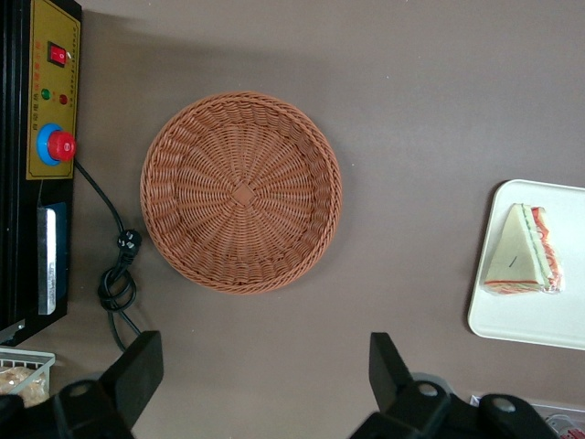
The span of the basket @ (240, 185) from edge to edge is 11.4 inches.
